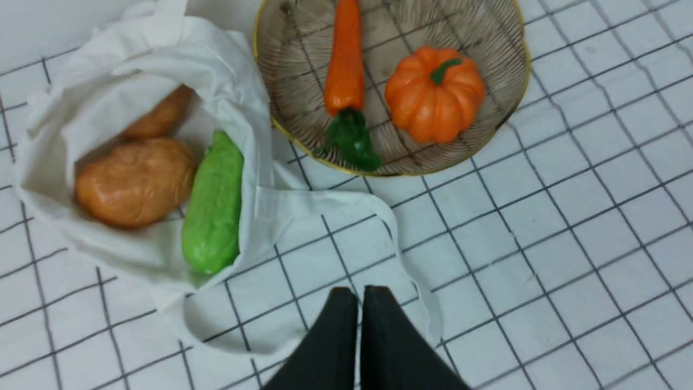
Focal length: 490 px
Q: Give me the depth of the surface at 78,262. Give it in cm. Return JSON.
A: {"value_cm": 41.6}
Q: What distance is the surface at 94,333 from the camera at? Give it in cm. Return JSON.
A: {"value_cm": 39.5}
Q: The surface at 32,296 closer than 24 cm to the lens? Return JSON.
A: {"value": false}
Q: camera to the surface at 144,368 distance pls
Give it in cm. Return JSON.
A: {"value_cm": 38.5}
